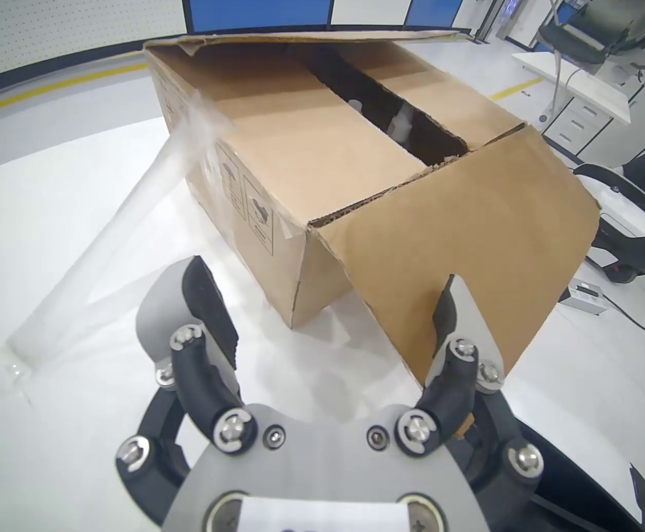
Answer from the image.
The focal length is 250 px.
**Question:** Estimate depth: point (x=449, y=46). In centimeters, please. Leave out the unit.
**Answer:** 310.4

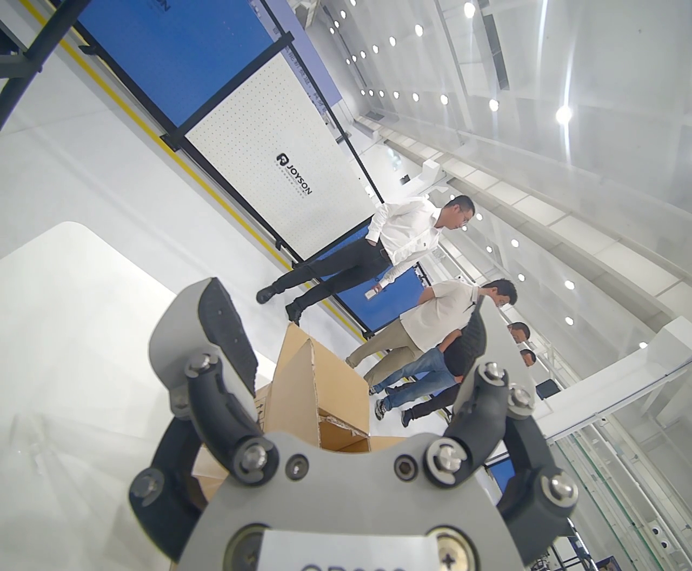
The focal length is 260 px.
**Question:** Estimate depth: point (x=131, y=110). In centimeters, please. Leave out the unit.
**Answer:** 180.4

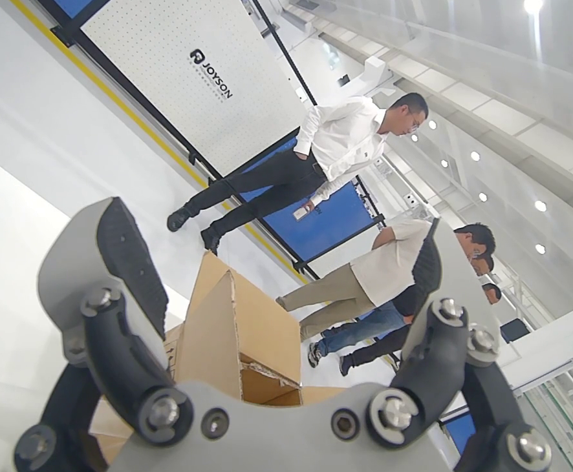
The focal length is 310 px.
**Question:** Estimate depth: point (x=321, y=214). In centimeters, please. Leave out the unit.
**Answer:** 318.9

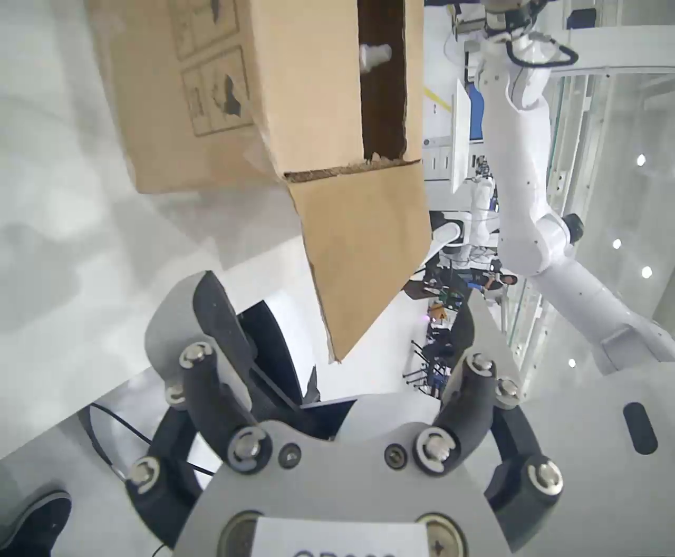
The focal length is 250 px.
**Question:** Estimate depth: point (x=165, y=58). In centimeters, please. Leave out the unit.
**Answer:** 12.5

